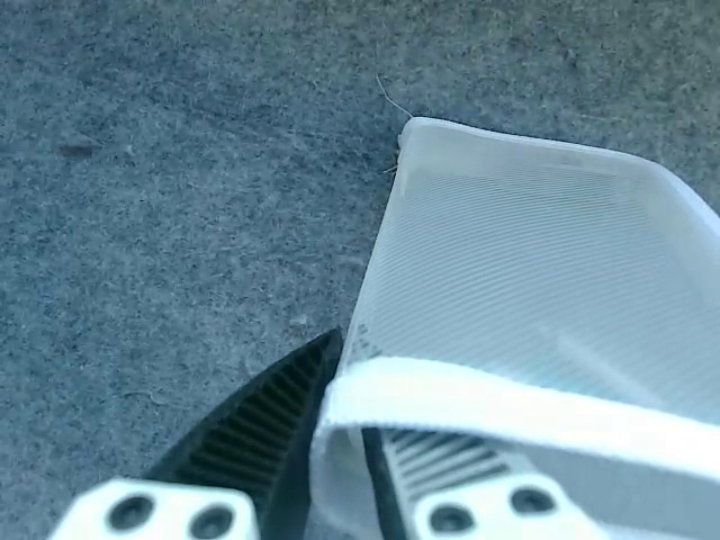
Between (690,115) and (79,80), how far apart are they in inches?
13.01

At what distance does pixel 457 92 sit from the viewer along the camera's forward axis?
0.274 metres

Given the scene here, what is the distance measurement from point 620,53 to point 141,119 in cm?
26.1

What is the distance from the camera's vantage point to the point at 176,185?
0.276 meters

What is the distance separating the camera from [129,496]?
74 millimetres

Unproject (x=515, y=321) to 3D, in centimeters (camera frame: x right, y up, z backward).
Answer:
(7.5, -2.4, -24.3)

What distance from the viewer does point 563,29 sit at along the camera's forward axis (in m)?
0.274

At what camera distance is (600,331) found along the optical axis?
9.81 inches

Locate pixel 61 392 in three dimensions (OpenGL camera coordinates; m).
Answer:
(-0.161, -0.065, -0.276)

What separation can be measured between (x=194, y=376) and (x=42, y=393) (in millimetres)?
83

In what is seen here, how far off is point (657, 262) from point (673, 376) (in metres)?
0.056

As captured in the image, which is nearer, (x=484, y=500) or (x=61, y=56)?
(x=484, y=500)

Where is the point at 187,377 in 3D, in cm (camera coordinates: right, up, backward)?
(-9.2, -5.7, -27.4)

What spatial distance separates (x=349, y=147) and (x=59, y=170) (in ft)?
0.519

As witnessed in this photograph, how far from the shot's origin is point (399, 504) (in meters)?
0.078

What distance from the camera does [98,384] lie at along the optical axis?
276mm

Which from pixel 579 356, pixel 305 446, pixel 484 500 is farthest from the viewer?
pixel 579 356

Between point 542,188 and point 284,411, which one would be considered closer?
point 284,411

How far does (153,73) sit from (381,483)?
0.867ft

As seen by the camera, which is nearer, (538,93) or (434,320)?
(434,320)

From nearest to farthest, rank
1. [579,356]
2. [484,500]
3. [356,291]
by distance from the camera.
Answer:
1. [484,500]
2. [579,356]
3. [356,291]

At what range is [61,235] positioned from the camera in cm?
27.7

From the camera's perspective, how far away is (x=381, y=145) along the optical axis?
0.899 ft
